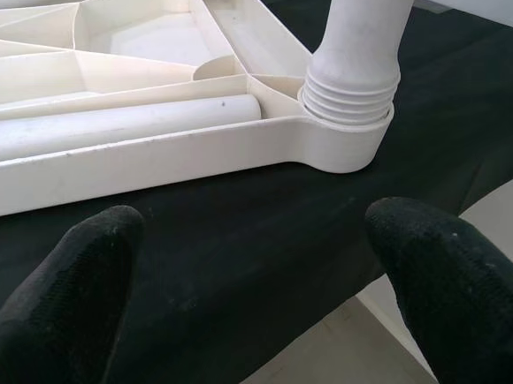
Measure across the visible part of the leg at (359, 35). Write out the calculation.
Real size ≈ 3.5 cm
Endpoints: (326, 26), (398, 46)
Size in the image = √((398 − 326)² + (46 − 26)²) = 75 px
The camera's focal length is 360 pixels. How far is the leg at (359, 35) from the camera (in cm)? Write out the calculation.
Distance from the camera = focal length × real size ÷ size in the image = 360 × 3.5 ÷ 75 = 16.8 cm
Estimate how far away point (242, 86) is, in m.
0.210
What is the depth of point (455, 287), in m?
0.067
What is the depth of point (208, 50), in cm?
30.0
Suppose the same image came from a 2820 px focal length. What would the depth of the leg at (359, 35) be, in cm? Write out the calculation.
Distance from the camera = focal length × real size ÷ size in the image = 2820 × 3.5 ÷ 75 = 131.6 cm
